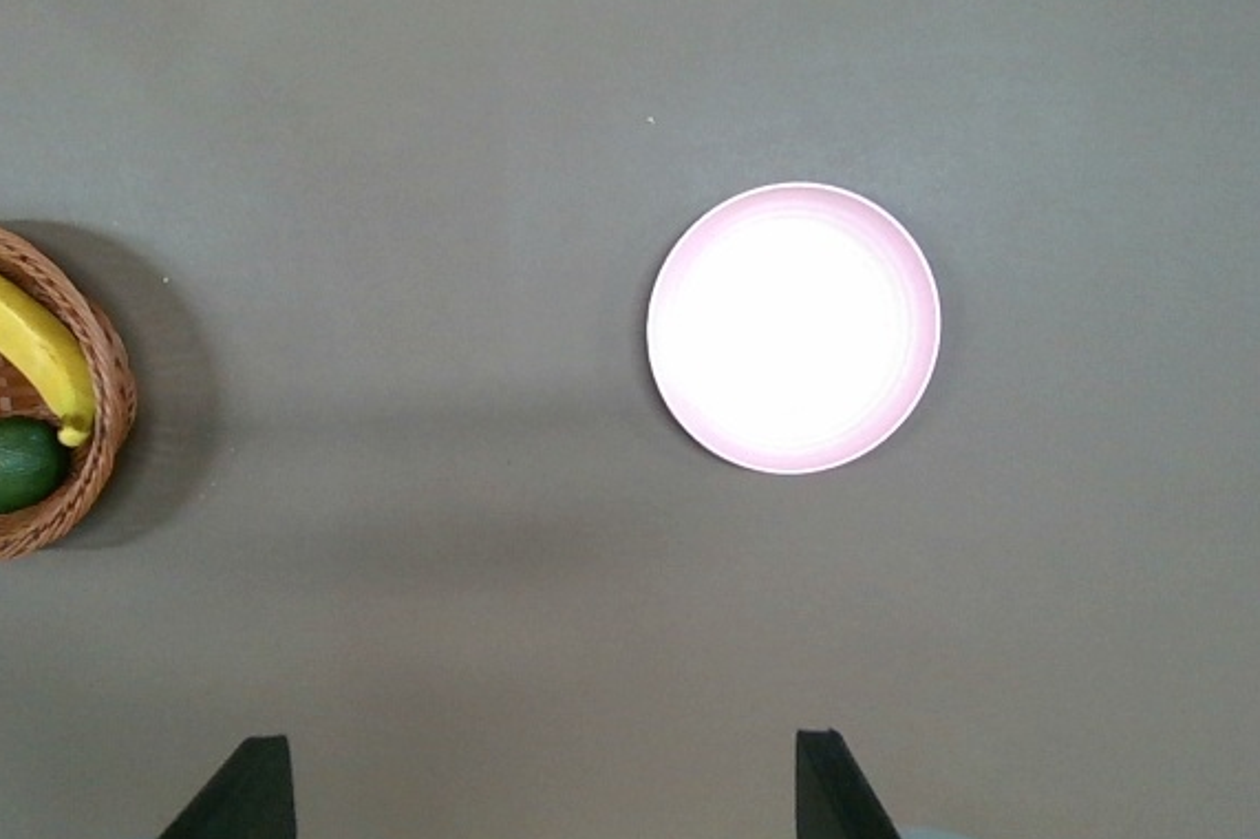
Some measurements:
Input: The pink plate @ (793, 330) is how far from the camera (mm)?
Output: 589 mm
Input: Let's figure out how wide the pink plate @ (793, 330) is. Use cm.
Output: 20 cm
